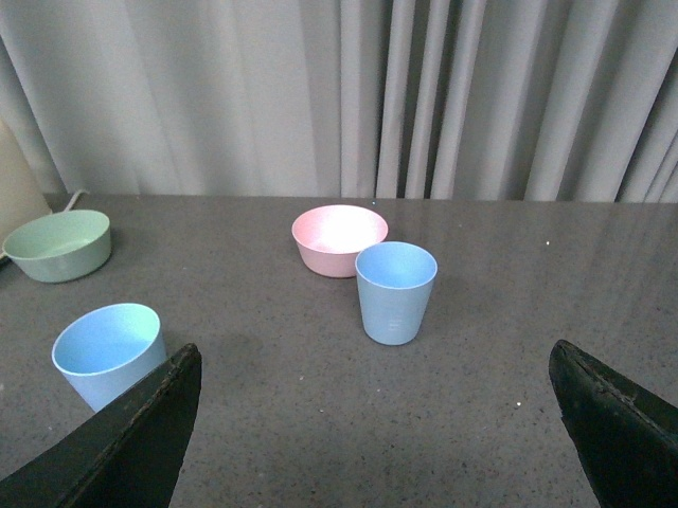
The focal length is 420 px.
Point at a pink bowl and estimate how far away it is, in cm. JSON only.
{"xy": [331, 233], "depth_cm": 57.8}
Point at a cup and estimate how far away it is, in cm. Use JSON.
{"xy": [396, 270], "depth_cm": 43.6}
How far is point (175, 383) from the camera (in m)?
0.084
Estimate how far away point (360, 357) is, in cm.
40.5
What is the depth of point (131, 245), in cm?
58.1
